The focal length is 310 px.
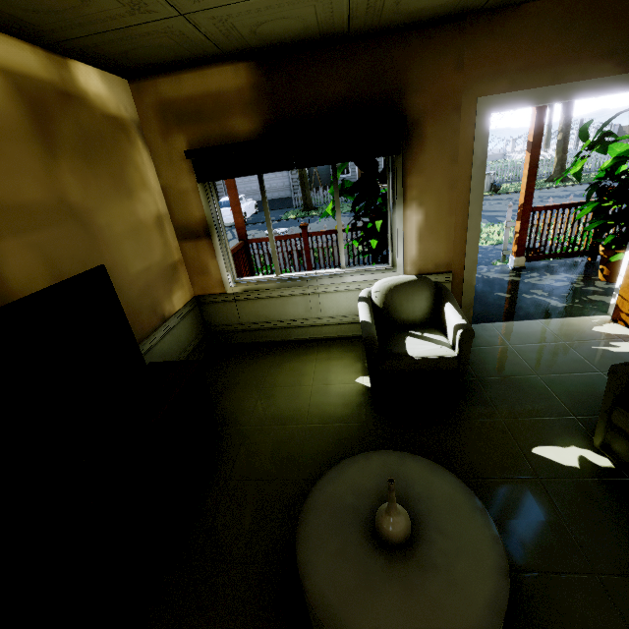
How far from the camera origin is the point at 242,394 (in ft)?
9.97

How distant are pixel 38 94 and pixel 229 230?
1548 cm

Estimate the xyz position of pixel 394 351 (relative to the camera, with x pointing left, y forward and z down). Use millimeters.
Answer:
(-641, 2516, 295)

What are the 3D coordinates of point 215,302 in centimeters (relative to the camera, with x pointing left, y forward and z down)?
(117, 371, -15)

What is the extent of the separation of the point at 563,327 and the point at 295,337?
9.65 feet

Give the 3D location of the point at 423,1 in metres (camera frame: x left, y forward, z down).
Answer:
(-0.74, 2.14, -2.13)

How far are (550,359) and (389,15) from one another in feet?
10.3

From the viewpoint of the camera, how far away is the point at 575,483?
1872mm

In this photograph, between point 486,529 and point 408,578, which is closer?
point 408,578

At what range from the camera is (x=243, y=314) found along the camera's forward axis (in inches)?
148

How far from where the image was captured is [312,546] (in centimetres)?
141

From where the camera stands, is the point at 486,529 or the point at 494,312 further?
the point at 494,312

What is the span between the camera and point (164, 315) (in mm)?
3109

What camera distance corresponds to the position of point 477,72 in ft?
8.50

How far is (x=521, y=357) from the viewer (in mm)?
3008

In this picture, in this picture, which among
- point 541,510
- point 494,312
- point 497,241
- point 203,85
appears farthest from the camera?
point 497,241

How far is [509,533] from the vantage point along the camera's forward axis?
1.68 m

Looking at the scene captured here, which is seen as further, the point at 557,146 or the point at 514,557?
the point at 557,146

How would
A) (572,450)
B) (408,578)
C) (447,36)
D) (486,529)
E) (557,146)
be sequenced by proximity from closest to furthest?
(408,578)
(486,529)
(572,450)
(447,36)
(557,146)

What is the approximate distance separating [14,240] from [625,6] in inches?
176

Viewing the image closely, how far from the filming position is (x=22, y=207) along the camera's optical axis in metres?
1.83

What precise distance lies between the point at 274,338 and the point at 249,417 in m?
1.27

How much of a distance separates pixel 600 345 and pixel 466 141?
2320 millimetres
